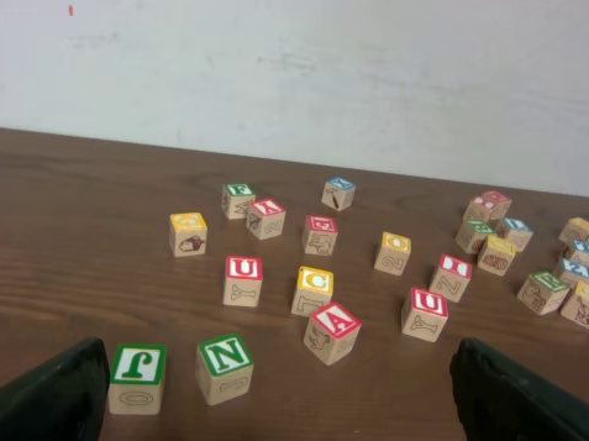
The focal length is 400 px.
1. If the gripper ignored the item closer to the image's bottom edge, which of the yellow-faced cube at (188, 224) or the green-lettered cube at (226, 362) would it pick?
the yellow-faced cube
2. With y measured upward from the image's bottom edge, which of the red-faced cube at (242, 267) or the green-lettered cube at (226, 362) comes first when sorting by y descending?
the red-faced cube
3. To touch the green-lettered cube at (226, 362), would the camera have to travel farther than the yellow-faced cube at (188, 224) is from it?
no
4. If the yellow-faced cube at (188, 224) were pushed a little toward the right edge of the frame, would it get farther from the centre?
no
